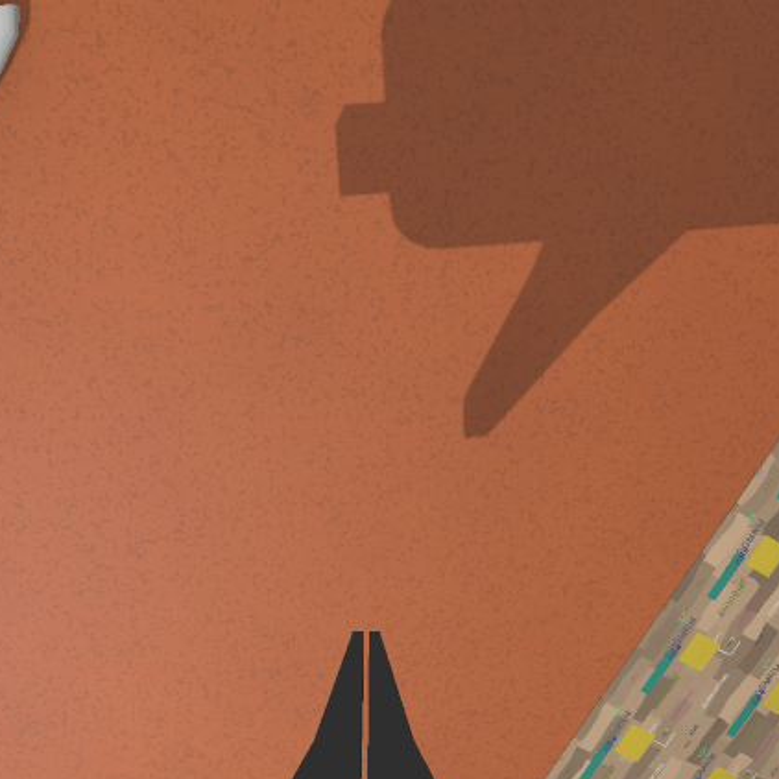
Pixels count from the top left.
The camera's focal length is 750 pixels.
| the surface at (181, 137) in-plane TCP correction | left 44 millimetres; up 111 millimetres |
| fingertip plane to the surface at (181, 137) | 43 millimetres |
